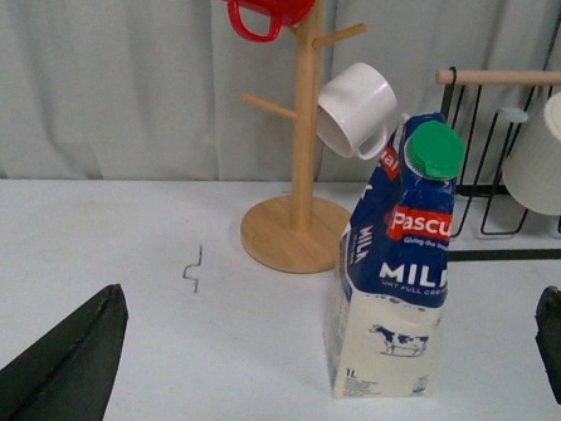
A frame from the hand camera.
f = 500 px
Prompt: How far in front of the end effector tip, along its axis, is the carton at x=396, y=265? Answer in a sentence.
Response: Projected onto the approach axis, the distance from the fingertips to the carton at x=396, y=265 comes to 0.152 m.

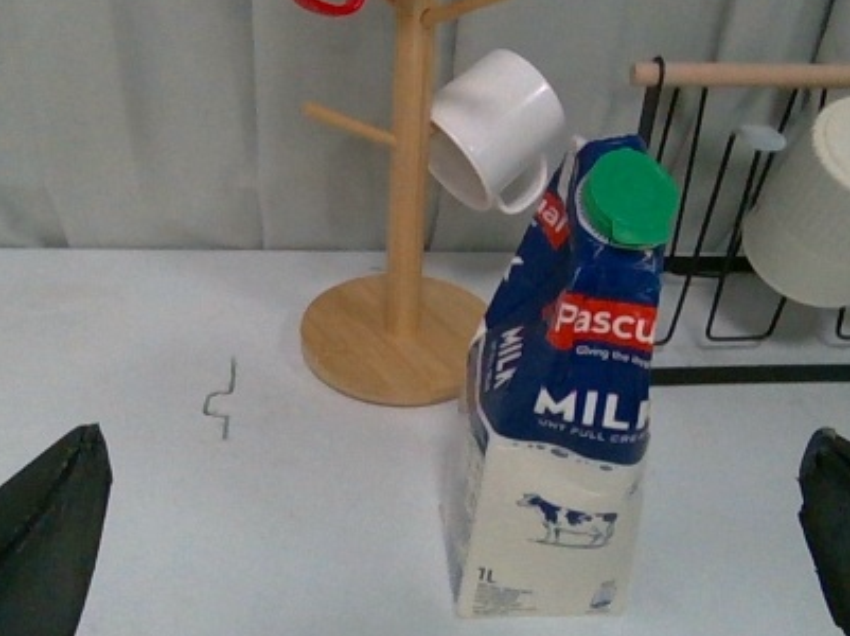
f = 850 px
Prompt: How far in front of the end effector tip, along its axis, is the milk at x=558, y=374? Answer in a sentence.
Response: Projected onto the approach axis, the distance from the fingertips to the milk at x=558, y=374 comes to 0.153 m.

